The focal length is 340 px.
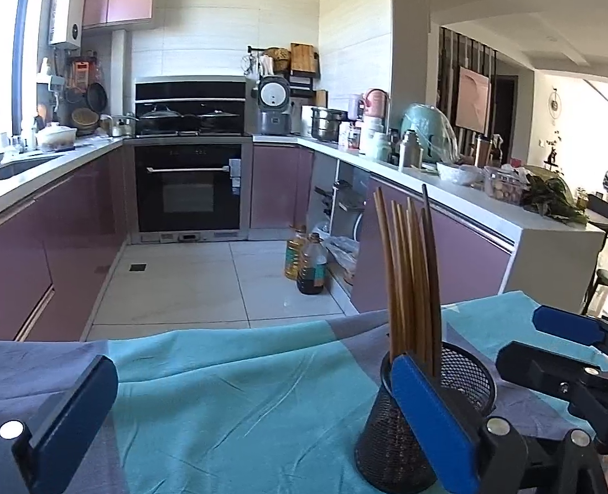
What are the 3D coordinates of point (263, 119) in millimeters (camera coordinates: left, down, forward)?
(273, -931, 2371)

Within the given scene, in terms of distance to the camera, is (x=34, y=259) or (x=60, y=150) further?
(x=60, y=150)

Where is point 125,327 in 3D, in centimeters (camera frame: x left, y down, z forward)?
(84.5, 38.5, 144.3)

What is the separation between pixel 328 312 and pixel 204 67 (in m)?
2.056

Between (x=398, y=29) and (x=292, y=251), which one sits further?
(x=292, y=251)

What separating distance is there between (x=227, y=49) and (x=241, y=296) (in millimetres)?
1945

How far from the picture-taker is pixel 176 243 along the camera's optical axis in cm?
242.4

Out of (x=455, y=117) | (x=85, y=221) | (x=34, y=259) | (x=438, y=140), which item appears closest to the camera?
(x=34, y=259)

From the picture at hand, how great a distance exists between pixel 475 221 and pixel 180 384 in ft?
3.066

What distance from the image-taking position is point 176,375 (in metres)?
0.274

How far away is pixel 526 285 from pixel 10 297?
1.516 metres

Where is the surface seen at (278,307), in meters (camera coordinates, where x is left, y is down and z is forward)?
(0.131, 0.320, 1.786)

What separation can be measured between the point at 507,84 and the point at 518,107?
29.7 centimetres

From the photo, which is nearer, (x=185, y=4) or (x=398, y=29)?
(x=398, y=29)

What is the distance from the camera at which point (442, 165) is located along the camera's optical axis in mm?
1229

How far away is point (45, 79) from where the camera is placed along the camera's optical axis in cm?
150.9

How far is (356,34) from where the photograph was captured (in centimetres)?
196.8

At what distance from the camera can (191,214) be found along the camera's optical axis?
2.387 meters

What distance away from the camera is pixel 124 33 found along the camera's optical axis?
1992mm

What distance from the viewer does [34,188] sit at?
886mm

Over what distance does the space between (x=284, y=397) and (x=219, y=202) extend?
2.266m

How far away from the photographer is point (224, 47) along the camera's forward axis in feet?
7.708

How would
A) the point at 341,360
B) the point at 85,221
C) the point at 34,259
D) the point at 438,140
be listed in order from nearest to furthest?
the point at 341,360
the point at 34,259
the point at 85,221
the point at 438,140
